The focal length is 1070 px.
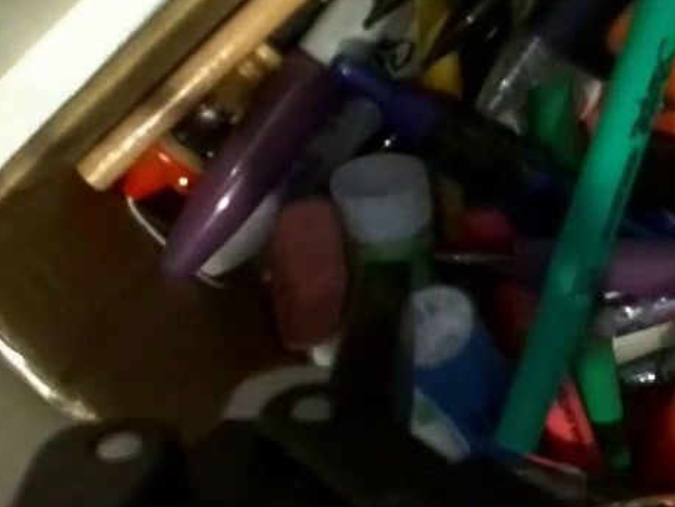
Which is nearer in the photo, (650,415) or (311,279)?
(311,279)

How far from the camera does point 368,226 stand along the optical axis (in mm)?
209

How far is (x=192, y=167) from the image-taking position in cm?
22.3

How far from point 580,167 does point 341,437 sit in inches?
4.21

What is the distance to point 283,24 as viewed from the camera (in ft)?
0.694

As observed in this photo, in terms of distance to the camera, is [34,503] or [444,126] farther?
[444,126]

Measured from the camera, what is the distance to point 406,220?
0.209 m

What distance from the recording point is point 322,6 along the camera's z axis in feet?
0.701

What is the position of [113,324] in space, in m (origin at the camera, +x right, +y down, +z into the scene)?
(-0.040, 0.013, 0.207)

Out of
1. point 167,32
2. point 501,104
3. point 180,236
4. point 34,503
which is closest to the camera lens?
point 34,503

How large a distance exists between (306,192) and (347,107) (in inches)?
0.76

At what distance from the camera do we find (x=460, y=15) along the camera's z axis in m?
0.194

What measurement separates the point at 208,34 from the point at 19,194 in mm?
47

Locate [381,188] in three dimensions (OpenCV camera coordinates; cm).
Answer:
(0.9, -1.3, 21.0)

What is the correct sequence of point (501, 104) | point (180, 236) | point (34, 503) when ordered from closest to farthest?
1. point (34, 503)
2. point (501, 104)
3. point (180, 236)

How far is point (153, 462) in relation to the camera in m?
0.111

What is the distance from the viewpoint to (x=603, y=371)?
22.8 cm

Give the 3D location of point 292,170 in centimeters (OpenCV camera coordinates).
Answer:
(-0.9, -1.7, 21.8)

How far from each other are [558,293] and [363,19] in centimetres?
6.3

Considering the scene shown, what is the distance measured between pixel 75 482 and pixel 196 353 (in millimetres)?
114

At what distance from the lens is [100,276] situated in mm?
211

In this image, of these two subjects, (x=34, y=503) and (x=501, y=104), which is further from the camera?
(x=501, y=104)

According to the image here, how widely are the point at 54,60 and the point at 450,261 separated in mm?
123
